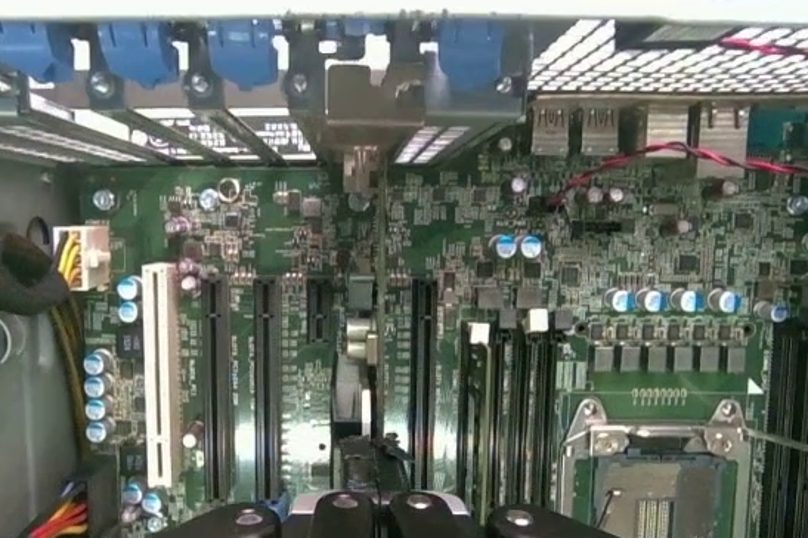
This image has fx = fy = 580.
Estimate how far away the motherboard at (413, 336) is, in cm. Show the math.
Actual size ≈ 27.9 cm
Edges: (87, 315), (791, 361)
Size in the image = √((791 - 87)² + (361 - 315)²) = 706 px
Depth = focal length · actual size / size in the image = 580 · 27.9 / 706 = 22.9 cm
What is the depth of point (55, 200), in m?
0.23
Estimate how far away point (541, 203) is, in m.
0.22
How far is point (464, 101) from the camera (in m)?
0.12
